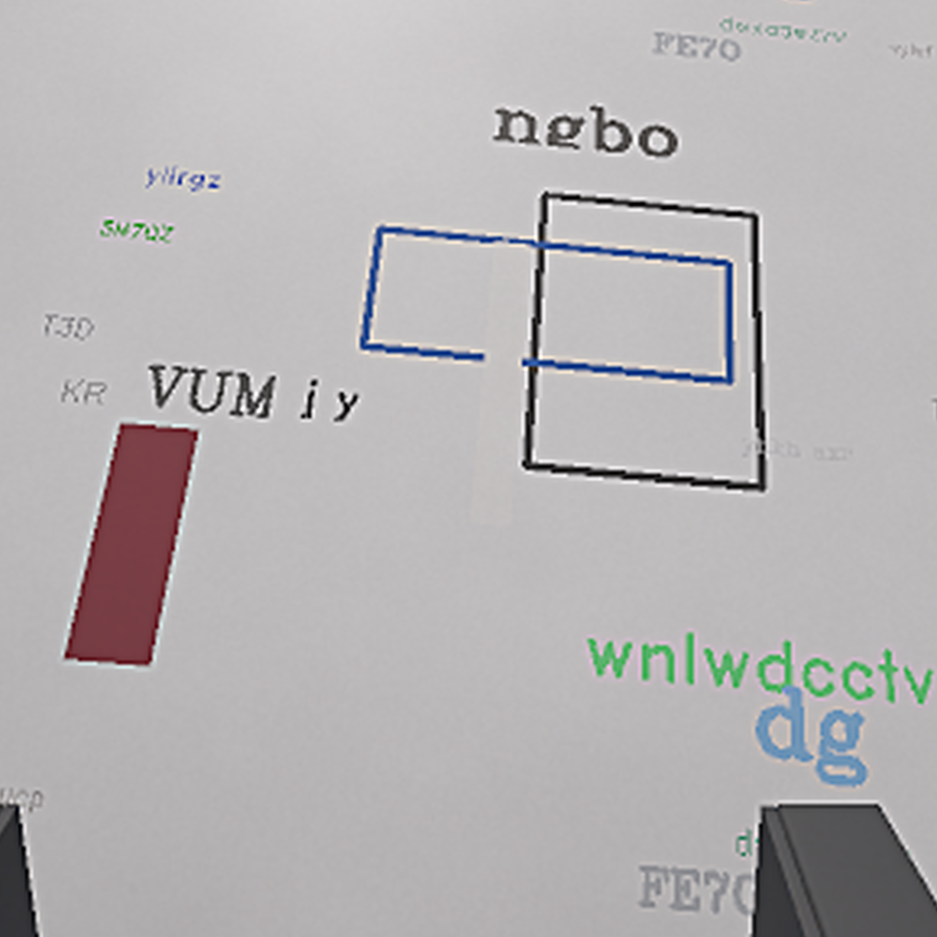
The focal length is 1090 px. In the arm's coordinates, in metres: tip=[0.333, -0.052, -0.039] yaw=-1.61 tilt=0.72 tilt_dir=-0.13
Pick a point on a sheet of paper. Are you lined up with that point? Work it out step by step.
Sheet of paper: at (494, 462)
Where the gripper would land if lowered straight down: (398, 893)
Error right in the picture ≈ 0.011 m
Error up in the picture ≈ 0.051 m
Picture right, in the arm's axes = (cos(yaw), sin(yaw)) = (cos(-1.61), sin(-1.61)) = (-0.039, -0.999)
Picture up, in the arm's axes = (-sin(yaw), cos(yaw)) = (0.999, -0.039)
Move = error right × picture right + error up × picture up = 0.011 × (-0.039, -0.999) + 0.051 × (0.999, -0.039) = (0.051, -0.013) m
New position = tip + move = (0.333, -0.052) + (0.051, -0.013) = (0.384, -0.065) m
Distance to move = √(0.051² + (-0.013)²) = 0.053 m
Lined up (within 0.02 m)? 0.053 ≥ 0.02, so no
